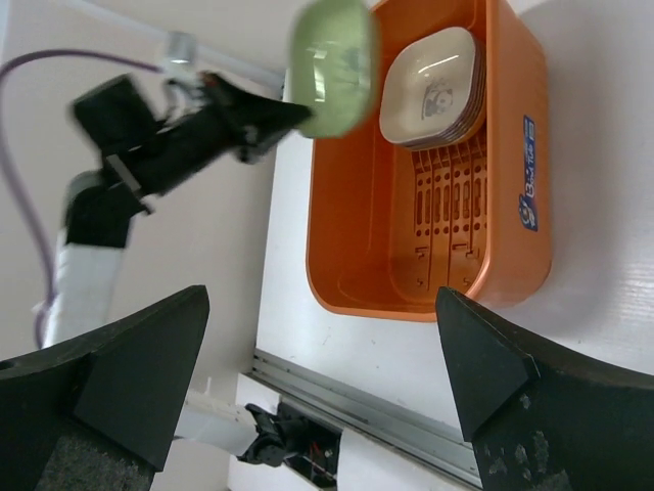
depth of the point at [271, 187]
Around 41.2 in.

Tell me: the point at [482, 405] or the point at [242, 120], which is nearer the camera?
The point at [482, 405].

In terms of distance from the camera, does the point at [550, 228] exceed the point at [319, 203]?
No.

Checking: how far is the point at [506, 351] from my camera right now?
Around 3.4 in.

